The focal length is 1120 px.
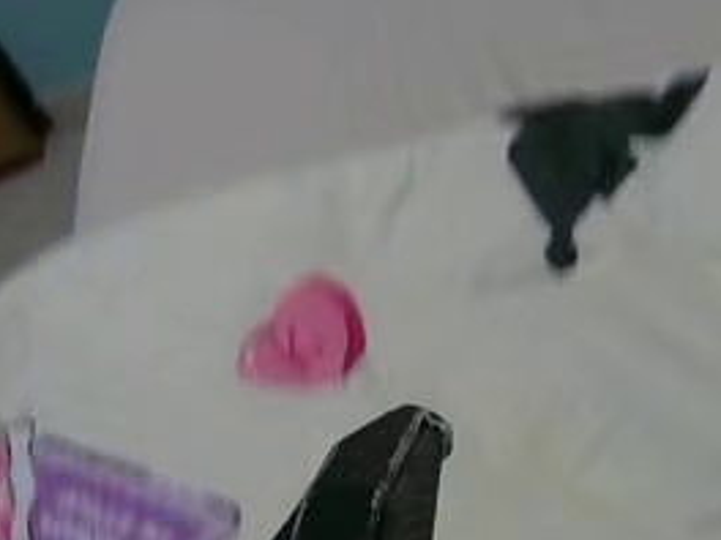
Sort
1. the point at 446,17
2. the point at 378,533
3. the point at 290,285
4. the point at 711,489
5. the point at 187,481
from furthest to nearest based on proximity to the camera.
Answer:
the point at 446,17 > the point at 290,285 > the point at 187,481 > the point at 711,489 > the point at 378,533

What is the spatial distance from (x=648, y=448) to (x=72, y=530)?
267 millimetres

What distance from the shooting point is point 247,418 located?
0.551 m

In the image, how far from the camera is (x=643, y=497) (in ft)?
1.462

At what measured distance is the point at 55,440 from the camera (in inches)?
23.15

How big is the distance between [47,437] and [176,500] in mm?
97

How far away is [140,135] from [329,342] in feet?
1.135

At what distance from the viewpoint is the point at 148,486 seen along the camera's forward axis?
541 mm

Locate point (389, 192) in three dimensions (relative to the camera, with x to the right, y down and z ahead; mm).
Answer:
(17, -42, 624)

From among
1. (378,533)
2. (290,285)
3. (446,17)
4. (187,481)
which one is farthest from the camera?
(446,17)

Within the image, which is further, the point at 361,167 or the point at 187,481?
the point at 361,167

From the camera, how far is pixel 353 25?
2.895ft

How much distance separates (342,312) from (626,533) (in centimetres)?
20.0

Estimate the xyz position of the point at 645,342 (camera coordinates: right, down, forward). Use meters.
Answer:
(0.131, 0.033, 0.502)

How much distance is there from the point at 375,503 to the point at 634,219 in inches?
18.94

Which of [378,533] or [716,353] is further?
[716,353]

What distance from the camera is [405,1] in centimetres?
89.0

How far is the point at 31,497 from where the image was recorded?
1.865ft

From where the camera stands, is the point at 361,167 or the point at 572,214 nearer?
the point at 572,214

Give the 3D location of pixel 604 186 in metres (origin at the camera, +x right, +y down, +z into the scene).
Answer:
(0.125, -0.043, 0.566)

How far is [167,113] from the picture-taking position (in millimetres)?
867

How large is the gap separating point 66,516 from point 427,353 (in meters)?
0.183

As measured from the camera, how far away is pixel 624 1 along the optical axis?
0.786 m
